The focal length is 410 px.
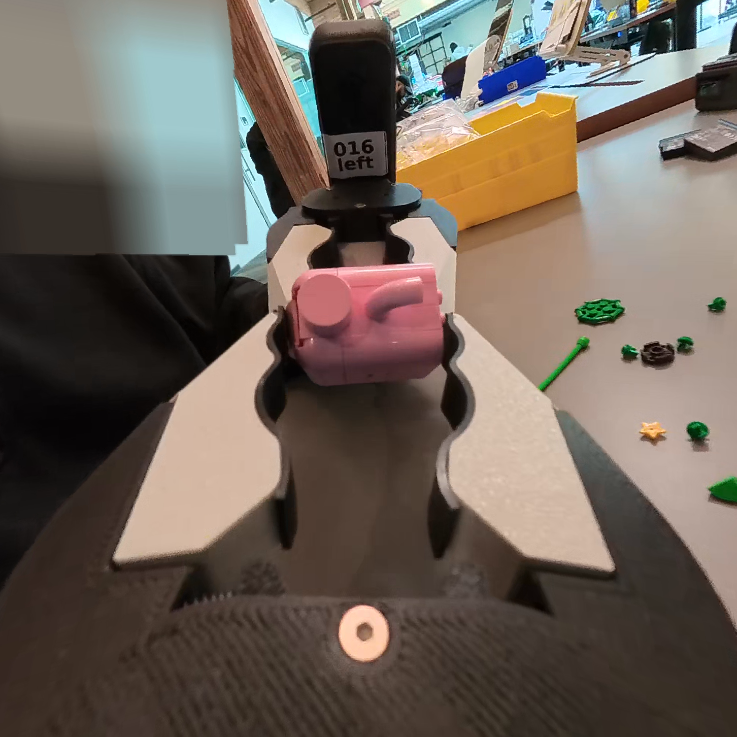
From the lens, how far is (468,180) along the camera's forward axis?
493mm

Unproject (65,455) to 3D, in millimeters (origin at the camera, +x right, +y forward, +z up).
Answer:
(-176, 237, -49)

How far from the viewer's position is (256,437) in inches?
3.26

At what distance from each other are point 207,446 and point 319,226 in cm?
16.8

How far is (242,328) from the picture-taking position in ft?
1.253

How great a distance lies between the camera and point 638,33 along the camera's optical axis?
11.597ft

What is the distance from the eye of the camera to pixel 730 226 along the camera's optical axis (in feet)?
1.008

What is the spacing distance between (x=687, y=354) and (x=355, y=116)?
0.226m

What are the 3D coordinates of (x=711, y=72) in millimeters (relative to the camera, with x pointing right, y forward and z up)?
(444, 516, 386)

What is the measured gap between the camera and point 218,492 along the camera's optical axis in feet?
0.237

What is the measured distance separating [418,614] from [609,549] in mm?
33

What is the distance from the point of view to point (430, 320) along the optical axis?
0.125 m

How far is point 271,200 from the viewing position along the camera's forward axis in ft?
7.397

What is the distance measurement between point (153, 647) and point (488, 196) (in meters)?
0.547

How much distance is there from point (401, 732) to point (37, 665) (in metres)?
0.045

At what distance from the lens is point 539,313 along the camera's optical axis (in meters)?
0.312

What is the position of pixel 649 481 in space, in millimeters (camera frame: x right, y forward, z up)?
(119, 178, -47)
